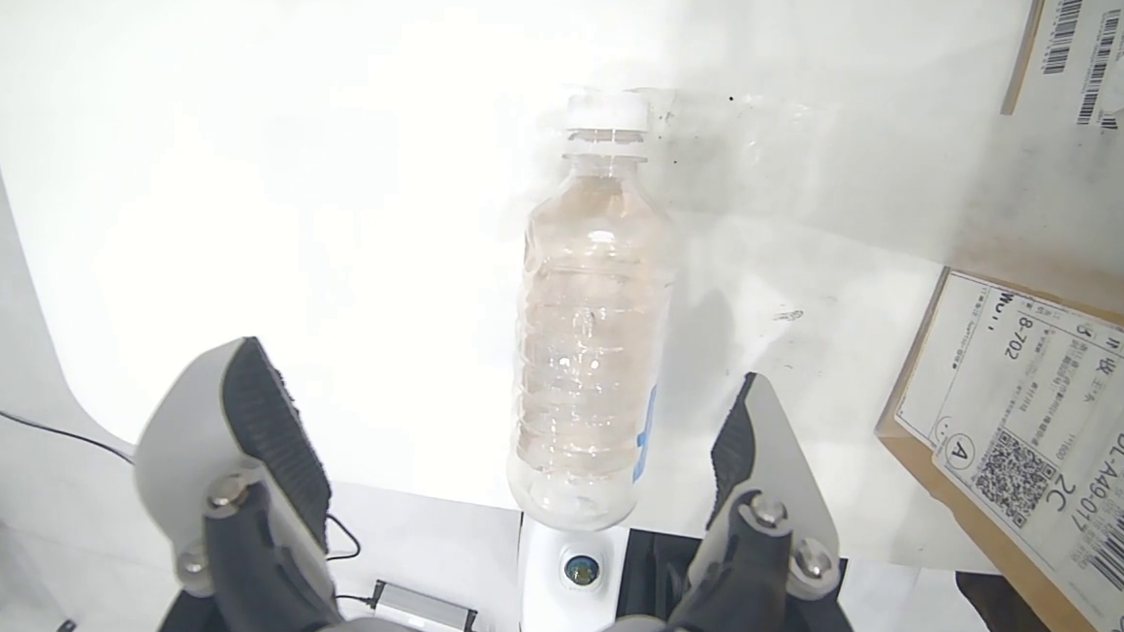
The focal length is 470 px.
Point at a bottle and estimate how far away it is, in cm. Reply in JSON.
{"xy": [598, 248], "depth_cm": 17.1}
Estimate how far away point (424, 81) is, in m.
0.197
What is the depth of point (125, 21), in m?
0.200
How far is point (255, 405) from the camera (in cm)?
10.0
